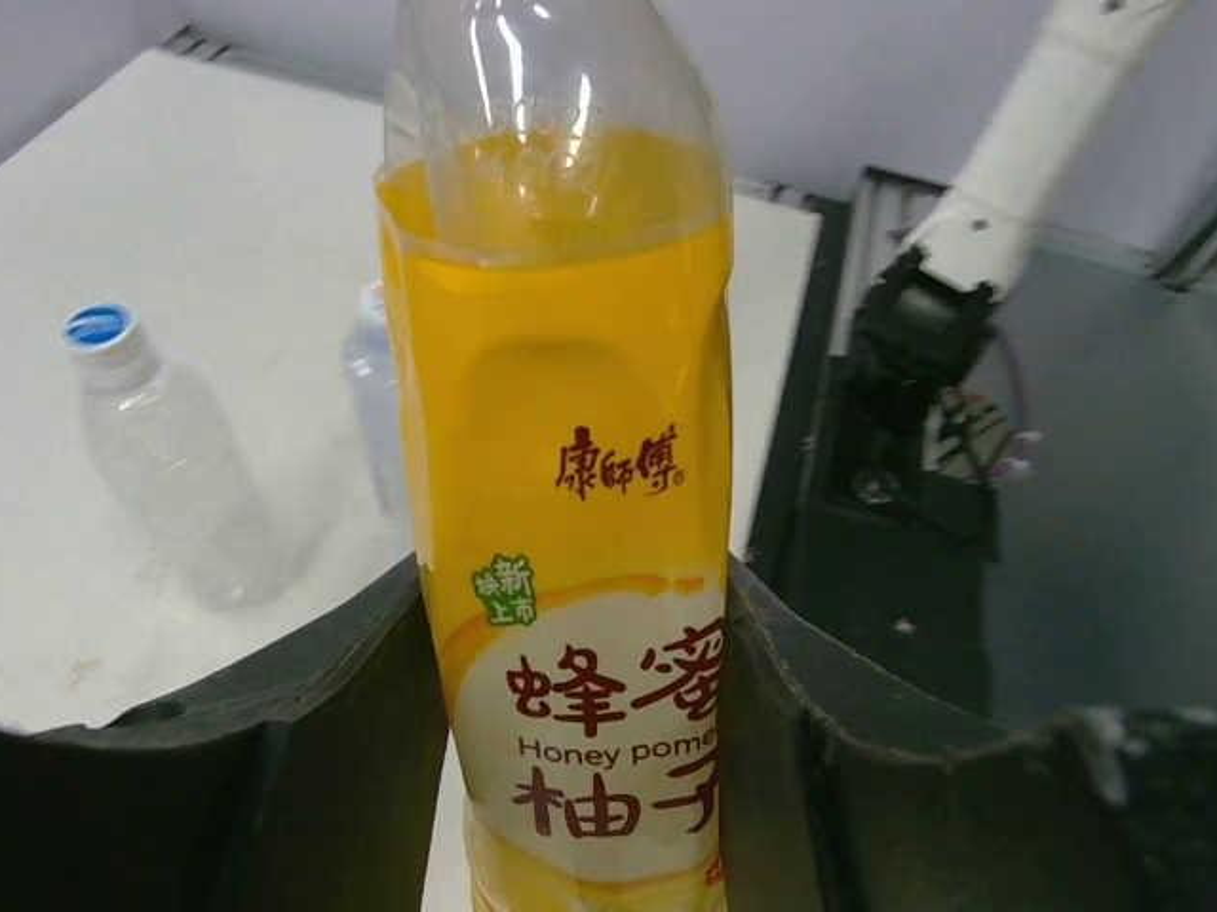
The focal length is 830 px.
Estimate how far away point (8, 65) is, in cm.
70.3
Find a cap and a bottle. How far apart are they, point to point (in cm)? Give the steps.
Cap: at (105, 341), depth ≈ 33.4 cm
Bottle: at (160, 445), depth ≈ 37.2 cm
Offset across the image ≈ 4.2 cm
Depth offset = 37.2 - 33.4 = 3.8 cm
Straight-line distance = sqrt(offset across the image^2 + depth offset^2) = sqrt(4.2^2 + 3.8^2) = 5.7 cm
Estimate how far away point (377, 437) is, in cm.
47.0
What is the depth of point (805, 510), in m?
0.575
